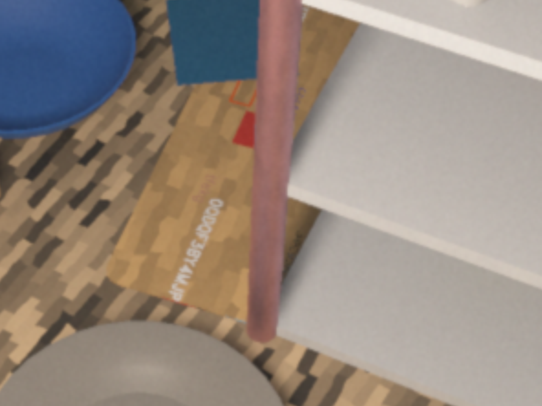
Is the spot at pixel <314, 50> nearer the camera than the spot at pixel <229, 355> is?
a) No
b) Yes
a
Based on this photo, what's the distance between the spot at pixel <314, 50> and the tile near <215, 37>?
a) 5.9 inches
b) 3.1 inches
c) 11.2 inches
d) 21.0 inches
b
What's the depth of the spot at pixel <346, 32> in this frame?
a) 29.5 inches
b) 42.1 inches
b
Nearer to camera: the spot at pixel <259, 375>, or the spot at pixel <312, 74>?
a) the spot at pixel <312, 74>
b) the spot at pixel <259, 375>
b
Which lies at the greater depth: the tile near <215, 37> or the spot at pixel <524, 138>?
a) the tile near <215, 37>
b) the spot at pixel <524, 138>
a
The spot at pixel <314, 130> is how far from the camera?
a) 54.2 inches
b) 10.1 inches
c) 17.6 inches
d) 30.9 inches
d
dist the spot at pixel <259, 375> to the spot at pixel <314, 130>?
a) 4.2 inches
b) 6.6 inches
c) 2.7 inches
b
